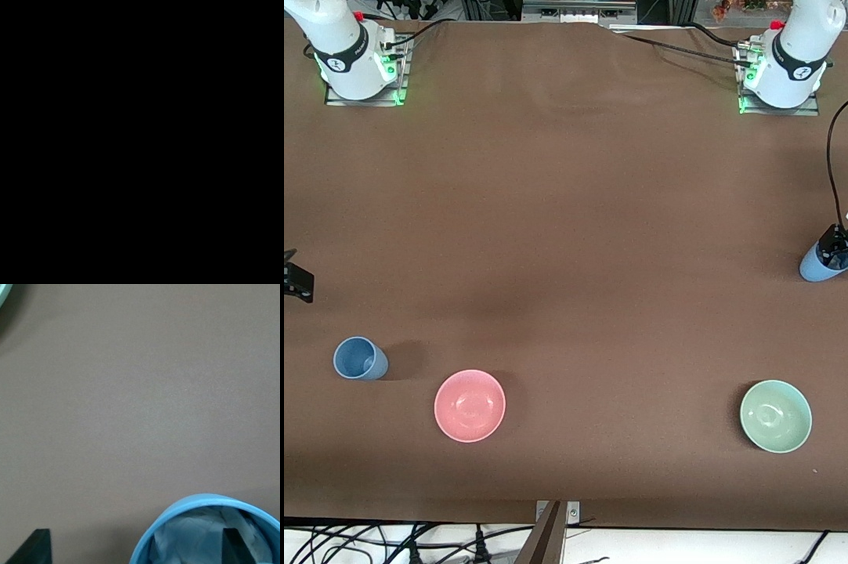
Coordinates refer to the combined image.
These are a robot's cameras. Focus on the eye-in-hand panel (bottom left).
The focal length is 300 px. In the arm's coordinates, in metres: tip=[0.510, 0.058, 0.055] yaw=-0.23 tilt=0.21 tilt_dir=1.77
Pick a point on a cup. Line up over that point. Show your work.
Cup: at (214, 509)
Going straight down, the gripper lands at: (149, 513)
Offset right in the picture ~ 0.045 m
Offset up in the picture ~ 0.011 m
Picture right, in the arm's axes = (cos(yaw), sin(yaw)) = (cos(-0.23), sin(-0.23)) = (0.974, -0.228)
Picture up, in the arm's axes = (-sin(yaw), cos(yaw)) = (0.228, 0.974)
Move = offset right * picture right + offset up * picture up = 0.045 * (0.974, -0.228) + 0.011 * (0.228, 0.974) = (0.046, 0.000) m
Goal = tip + move = (0.510, 0.058) + (0.046, 0.000) = (0.556, 0.058) m
Distance to move = sqrt(0.046**2 + 0.000**2) = 0.046 m
Already lined up (within 0.02 m)? 0.046 >= 0.02, so no
